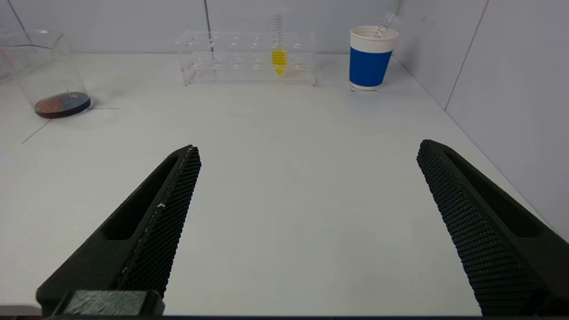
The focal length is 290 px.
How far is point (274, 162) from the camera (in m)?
0.345
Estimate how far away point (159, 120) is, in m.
0.420
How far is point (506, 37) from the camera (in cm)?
32.6
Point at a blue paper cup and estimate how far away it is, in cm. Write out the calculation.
Location: (370, 49)
Edges: (372, 90), (374, 26)
Span in pixels = sqrt((374 - 372)^2 + (90 - 26)^2) = 64 px
Real span: about 11.0 cm
Depth = focal length * real span / span in pixels = 290 * 11.0 / 64 = 49.8 cm
